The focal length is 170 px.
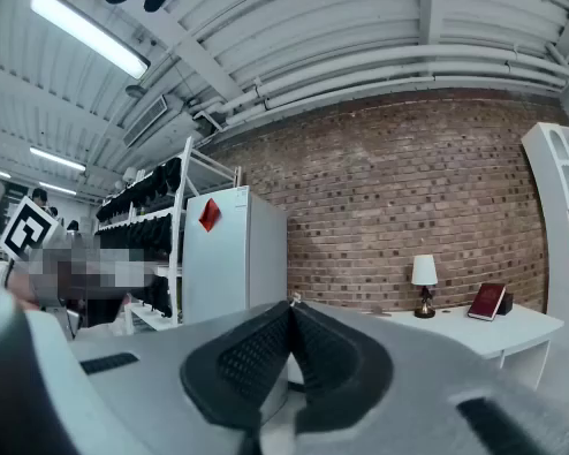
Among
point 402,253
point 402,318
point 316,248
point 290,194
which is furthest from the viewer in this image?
point 290,194

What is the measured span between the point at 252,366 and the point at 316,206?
4.390 ft

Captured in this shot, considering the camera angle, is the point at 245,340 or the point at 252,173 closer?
the point at 245,340

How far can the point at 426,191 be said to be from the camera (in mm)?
1003

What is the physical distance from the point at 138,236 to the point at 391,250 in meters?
1.876

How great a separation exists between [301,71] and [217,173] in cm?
112.9

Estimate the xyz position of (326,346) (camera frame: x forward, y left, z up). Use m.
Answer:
(0.075, -0.020, -0.058)

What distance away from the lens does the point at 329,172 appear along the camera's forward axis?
4.417 feet

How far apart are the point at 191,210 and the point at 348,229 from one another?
1.099 metres

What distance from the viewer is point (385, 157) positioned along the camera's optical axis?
115.8 cm

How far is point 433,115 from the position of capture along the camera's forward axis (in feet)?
3.250

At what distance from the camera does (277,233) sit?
47.46 inches

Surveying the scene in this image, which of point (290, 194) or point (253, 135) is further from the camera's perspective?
point (253, 135)

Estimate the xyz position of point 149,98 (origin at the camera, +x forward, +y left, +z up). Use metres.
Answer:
(1.535, 1.733, 1.591)

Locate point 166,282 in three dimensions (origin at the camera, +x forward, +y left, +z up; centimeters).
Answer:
(102.3, 78.8, -37.8)

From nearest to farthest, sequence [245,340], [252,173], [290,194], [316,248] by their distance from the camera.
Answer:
1. [245,340]
2. [316,248]
3. [290,194]
4. [252,173]

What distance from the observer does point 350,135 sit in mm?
1302

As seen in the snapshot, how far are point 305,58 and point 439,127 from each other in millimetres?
1356

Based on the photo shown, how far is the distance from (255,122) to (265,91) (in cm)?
56.8

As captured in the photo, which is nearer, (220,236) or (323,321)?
(323,321)

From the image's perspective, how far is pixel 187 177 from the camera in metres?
1.140

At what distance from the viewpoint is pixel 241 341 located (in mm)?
66

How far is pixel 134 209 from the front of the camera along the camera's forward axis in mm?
1539
